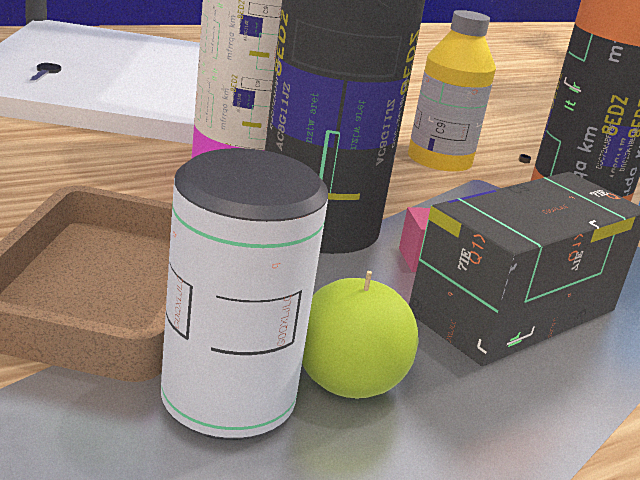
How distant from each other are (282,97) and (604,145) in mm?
233

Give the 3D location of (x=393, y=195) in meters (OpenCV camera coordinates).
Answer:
(0.058, -0.035, 0.661)

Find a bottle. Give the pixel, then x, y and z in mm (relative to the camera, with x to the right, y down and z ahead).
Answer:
(454, 96), at (110, -118, 690)

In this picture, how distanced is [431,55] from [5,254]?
1.280ft

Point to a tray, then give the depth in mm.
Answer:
[88,279], 488 mm

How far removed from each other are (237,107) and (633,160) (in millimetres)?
284

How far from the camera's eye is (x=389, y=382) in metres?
0.411

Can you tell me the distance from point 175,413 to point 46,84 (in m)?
0.428

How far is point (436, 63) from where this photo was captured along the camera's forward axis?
27.11 inches

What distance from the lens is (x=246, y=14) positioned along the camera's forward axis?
0.556 meters

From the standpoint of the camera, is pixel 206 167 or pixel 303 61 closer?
pixel 206 167

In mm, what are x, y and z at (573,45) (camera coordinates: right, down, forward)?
(178, -137, 592)

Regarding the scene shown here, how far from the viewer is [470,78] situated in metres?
0.683

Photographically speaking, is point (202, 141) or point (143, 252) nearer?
point (143, 252)

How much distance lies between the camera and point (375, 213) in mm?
567

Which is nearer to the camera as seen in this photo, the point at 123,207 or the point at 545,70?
the point at 123,207

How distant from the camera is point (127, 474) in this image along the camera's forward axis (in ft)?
1.192

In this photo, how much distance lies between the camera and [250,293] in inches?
13.74

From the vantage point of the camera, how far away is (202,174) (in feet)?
1.157
